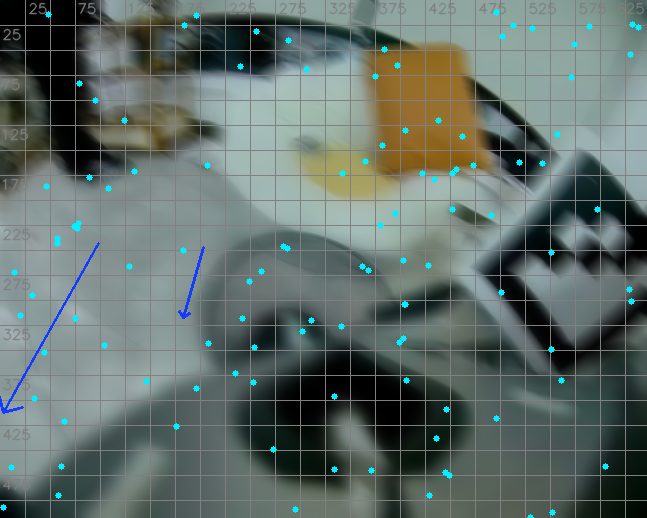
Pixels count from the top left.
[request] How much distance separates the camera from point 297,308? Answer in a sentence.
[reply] The distance between the lens and point 297,308 is 0.463 m.
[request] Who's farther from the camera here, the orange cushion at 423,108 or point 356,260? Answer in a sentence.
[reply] Comparing how far the orange cushion at 423,108 and point 356,260 are from the camera, the farther is the orange cushion at 423,108.
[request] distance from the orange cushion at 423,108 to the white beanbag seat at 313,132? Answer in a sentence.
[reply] The segment joining the orange cushion at 423,108 and the white beanbag seat at 313,132 has a length of 0.365 m.
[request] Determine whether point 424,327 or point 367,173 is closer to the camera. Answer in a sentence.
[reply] Between point 424,327 and point 367,173, the one closer to the camera is point 424,327.
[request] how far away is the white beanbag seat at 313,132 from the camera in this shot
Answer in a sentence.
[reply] The distance between the lens and the white beanbag seat at 313,132 is 0.507 m.
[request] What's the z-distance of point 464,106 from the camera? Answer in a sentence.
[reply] From the lens, point 464,106 is about 0.391 m away.
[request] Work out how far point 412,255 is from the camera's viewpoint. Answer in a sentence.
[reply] From the lens, point 412,255 is about 0.531 m away.
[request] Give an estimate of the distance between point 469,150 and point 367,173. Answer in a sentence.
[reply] The 3D distance between point 469,150 and point 367,173 comes to 0.353 m.
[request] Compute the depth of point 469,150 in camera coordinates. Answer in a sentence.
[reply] Point 469,150 appears at a camera distance of 0.442 m.
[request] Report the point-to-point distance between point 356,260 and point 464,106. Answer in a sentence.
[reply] A straight line from point 356,260 to point 464,106 would be 0.630 m long.
